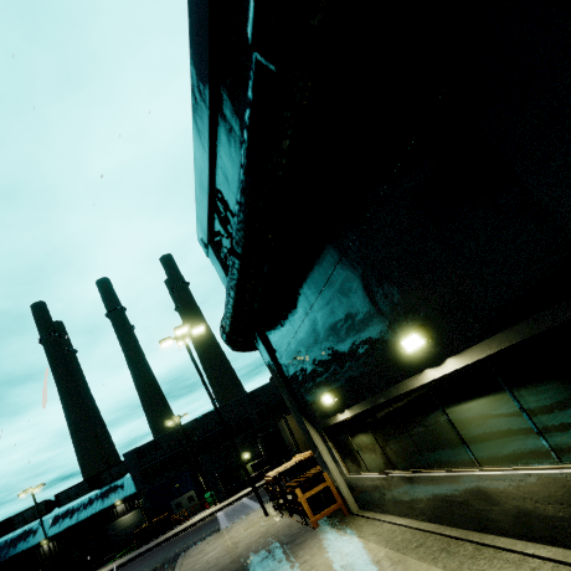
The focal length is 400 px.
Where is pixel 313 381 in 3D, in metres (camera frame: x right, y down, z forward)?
(0.73, 2.68, 10.79)

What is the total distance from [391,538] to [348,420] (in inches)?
106

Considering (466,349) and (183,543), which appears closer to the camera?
(466,349)

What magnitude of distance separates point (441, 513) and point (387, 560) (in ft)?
4.39

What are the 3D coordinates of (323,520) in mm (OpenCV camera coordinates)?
(1208, 7688, 12429)

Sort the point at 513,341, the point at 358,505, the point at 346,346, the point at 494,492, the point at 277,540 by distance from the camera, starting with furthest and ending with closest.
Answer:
the point at 277,540 > the point at 358,505 > the point at 346,346 > the point at 494,492 > the point at 513,341

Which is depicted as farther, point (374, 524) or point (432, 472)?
point (374, 524)

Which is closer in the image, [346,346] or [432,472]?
[432,472]

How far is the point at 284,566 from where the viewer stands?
9.33 m

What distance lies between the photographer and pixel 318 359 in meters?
9.88

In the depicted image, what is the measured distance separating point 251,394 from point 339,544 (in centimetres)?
4410

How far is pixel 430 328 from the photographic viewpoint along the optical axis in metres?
5.78

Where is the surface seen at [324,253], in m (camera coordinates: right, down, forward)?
(0.71, -0.56, 7.67)

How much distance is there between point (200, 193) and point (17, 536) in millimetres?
55396

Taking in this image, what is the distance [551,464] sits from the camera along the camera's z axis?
487 centimetres

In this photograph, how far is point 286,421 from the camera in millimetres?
24303

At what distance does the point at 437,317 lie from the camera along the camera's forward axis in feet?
18.3

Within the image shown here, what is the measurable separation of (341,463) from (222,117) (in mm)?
9841

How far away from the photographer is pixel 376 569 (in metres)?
6.77

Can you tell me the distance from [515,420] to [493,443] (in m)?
0.72

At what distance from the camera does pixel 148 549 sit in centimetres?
3167

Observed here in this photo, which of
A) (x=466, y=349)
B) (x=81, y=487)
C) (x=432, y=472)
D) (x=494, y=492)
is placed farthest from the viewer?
(x=81, y=487)

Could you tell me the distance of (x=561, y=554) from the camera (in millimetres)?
4945
